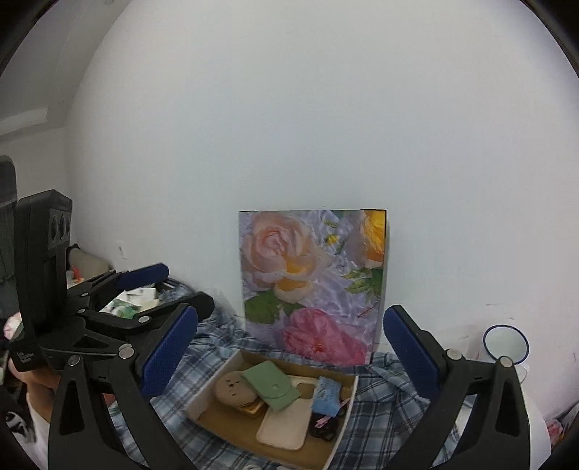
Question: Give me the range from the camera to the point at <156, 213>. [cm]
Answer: 63.3 cm

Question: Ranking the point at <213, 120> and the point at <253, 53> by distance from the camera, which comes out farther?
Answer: the point at <213, 120>

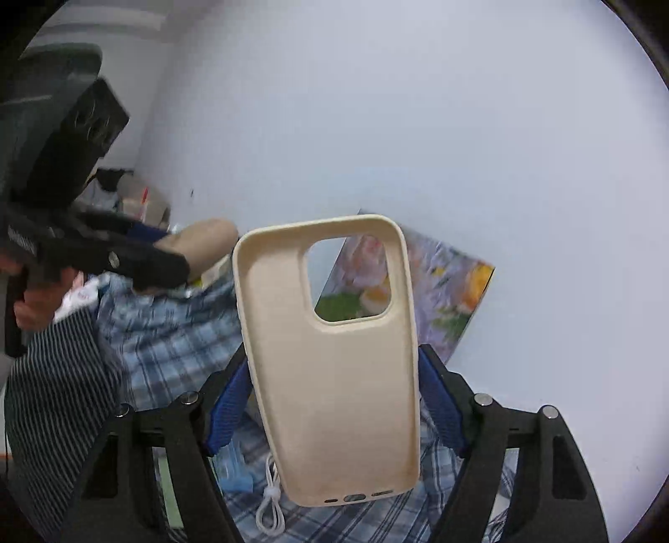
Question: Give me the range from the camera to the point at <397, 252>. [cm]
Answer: 10.5 cm

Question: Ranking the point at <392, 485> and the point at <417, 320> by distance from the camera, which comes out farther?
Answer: the point at <417, 320>

